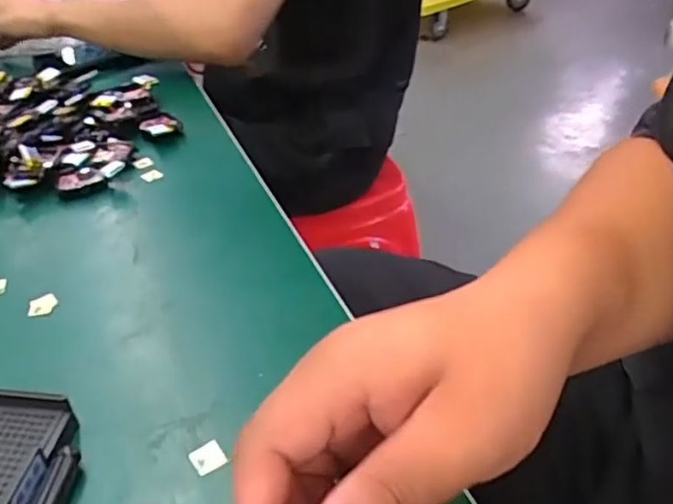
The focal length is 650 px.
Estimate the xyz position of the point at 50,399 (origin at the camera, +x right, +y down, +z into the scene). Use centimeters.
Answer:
(-15.3, 7.9, 33.6)

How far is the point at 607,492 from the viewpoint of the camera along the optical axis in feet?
1.42

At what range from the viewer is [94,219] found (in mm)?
519

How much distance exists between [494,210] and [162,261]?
1.60m

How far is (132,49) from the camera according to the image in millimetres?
801

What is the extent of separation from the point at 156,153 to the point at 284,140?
40.6 cm

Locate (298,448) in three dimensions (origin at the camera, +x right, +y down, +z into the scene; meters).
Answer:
(-0.013, 0.064, 0.212)

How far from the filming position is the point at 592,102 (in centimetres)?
231.5

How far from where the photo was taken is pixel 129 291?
0.44 metres

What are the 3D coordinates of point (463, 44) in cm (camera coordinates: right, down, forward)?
(53.1, -88.6, 280.8)

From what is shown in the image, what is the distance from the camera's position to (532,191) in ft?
6.54

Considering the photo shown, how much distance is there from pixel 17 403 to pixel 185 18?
557mm

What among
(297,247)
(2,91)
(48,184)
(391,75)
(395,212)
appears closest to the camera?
(297,247)

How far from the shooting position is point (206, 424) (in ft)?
1.15

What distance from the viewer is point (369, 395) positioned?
21.5 cm

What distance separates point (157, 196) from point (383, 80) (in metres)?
0.52

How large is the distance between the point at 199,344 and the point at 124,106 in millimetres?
345

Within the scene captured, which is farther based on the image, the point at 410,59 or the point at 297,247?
the point at 410,59

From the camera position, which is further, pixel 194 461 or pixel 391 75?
pixel 391 75

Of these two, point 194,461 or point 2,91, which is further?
point 2,91

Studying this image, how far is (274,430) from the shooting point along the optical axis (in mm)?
211

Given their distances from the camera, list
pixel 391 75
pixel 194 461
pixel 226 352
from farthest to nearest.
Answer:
pixel 391 75 > pixel 226 352 > pixel 194 461

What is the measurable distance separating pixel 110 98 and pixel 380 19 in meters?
0.46
